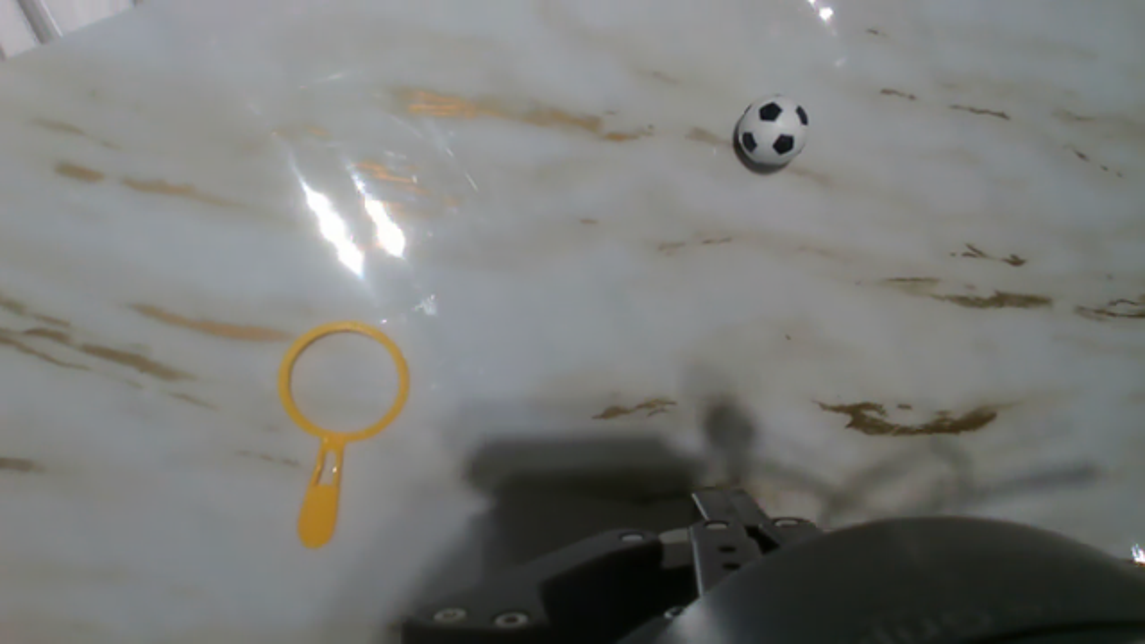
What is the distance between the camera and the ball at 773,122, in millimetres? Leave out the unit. 409
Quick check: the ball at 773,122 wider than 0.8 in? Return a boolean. true
